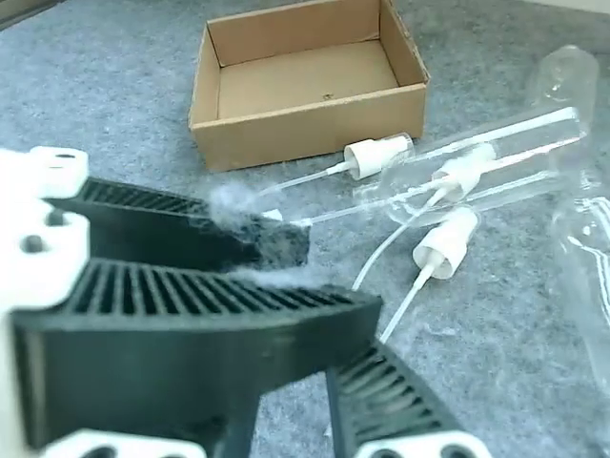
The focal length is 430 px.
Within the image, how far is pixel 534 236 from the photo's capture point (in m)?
0.23

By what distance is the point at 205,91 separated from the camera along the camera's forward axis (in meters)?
0.32

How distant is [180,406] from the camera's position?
0.06 metres

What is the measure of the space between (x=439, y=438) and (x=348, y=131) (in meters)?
0.23

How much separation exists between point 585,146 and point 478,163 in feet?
0.26

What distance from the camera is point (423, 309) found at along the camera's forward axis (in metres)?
0.21

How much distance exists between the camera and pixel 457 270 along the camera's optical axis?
22.5cm

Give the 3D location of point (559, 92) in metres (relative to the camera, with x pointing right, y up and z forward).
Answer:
(0.172, 0.097, 0.306)

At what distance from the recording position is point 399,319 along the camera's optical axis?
212 mm

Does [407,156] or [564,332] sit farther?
[407,156]

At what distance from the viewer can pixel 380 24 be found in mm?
371

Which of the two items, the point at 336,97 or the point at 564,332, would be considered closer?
the point at 564,332

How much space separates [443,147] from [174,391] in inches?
10.26

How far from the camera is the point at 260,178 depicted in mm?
292

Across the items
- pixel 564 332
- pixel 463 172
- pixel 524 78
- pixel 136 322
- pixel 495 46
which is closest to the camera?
pixel 136 322

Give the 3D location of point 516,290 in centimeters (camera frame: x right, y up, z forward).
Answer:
(9.9, -3.0, 21.3)

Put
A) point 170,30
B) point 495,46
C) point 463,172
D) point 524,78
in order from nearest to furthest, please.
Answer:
point 463,172
point 524,78
point 495,46
point 170,30

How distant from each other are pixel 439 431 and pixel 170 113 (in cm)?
34.1

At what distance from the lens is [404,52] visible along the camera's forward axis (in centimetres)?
31.1

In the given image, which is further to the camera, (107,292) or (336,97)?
(336,97)

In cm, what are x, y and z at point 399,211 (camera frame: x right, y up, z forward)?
(5.0, 1.1, 25.6)

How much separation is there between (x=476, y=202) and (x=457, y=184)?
2.0cm
